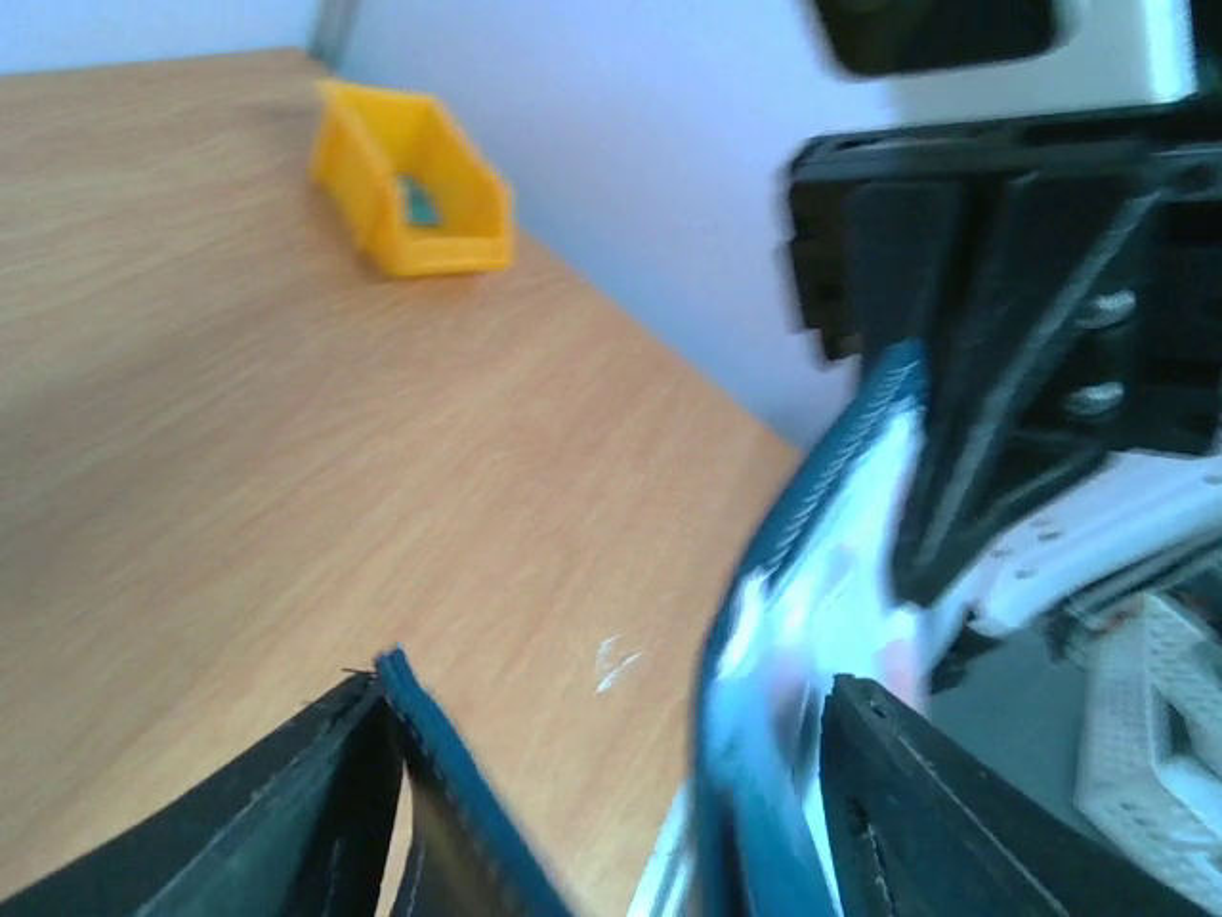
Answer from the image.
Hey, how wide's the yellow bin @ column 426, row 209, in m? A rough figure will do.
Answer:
0.16 meters
